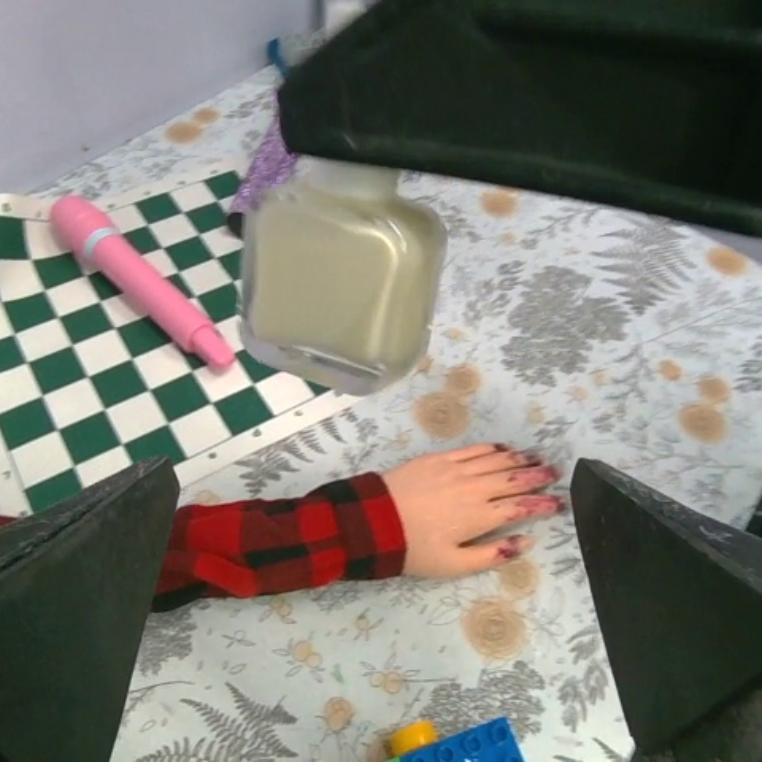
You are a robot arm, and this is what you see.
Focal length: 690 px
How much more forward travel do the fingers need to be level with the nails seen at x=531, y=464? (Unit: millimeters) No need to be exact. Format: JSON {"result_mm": 207}
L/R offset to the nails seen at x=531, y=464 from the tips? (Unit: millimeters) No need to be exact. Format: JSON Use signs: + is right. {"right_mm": 118}
